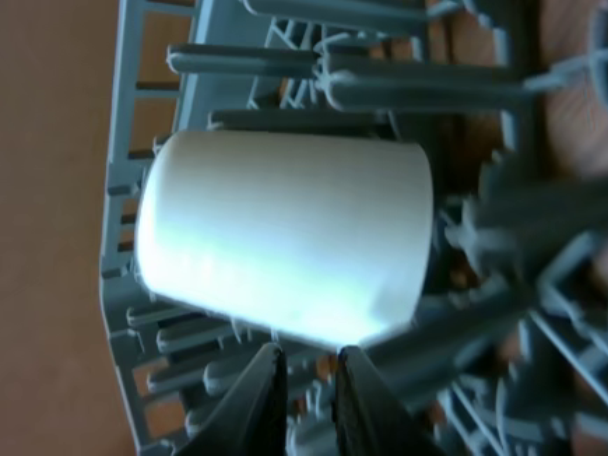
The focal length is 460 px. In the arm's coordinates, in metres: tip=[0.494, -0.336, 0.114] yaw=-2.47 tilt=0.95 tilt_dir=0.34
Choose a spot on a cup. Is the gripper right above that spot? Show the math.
Cup: at (287, 238)
Spot straight below the gripper: (538, 280)
Gap right in the image ≈ -0.039 m
Gap up in the image ≈ 0.017 m
Image right, in the arm's axes = (cos(yaw), sin(yaw)) = (cos(-2.47), sin(-2.47)) = (-0.783, -0.622)
Image up, in the arm's axes = (-sin(yaw), cos(yaw)) = (0.622, -0.783)
Move = gap right × image right + gap up × image up = -0.039 × (-0.783, -0.622) + 0.017 × (0.622, -0.783) = (0.041, 0.011) m
Goal = tip + move = (0.494, -0.336) + (0.041, 0.011) = (0.535, -0.325) m
Length of the move = √(0.041² + 0.011²) = 0.042 m
Lined up (within 0.02 m)? 0.042 ≥ 0.02, so no
